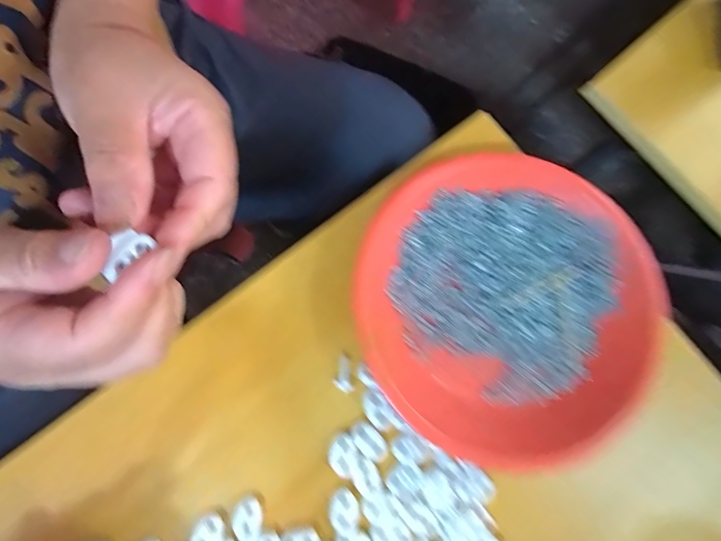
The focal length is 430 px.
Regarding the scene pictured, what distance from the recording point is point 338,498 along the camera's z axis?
10.22 inches

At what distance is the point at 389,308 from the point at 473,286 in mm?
59

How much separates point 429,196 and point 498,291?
0.078 meters

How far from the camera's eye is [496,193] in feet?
0.984

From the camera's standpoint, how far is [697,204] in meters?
0.359

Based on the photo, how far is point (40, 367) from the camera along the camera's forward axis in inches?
5.46

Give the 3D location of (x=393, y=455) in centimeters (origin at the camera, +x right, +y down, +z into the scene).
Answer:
(1.9, 11.5, 26.8)

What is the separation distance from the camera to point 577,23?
1049 millimetres

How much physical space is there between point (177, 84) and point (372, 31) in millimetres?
928

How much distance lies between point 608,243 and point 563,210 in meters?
0.036

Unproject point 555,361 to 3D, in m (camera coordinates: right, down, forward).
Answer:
(0.126, 0.060, 0.294)

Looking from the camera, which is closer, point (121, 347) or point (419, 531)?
point (121, 347)

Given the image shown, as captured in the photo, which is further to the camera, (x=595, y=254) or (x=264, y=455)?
(x=595, y=254)

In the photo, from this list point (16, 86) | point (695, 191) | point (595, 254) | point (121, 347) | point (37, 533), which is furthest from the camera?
point (695, 191)

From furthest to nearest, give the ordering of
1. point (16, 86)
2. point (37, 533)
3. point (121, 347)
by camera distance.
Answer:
point (37, 533), point (16, 86), point (121, 347)

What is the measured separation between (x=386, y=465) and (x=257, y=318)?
123 millimetres

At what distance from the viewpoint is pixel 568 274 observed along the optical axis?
0.301 m

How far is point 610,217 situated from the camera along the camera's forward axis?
0.991 feet

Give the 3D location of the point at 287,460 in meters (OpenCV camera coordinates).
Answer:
(-0.045, 0.118, 0.261)

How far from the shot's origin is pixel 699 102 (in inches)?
14.33

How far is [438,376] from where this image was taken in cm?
28.2

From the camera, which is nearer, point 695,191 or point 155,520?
point 155,520

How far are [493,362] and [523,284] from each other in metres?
0.056
